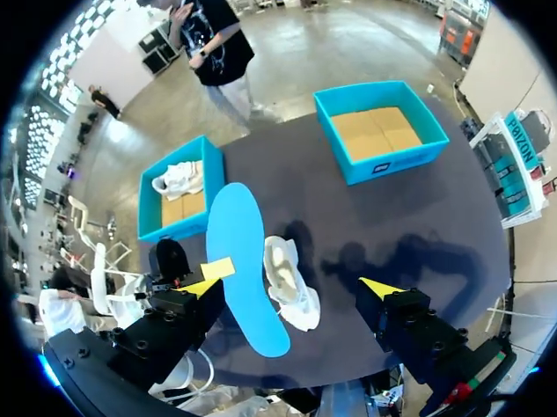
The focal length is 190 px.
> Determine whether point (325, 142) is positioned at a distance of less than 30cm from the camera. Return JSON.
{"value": false}
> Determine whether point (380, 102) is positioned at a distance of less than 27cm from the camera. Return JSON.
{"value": false}
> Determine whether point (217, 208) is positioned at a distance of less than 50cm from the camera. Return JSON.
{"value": true}
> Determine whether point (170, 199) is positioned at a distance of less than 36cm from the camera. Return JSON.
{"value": false}
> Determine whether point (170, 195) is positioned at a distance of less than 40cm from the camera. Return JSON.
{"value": false}
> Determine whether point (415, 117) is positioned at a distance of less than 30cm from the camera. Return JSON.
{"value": false}
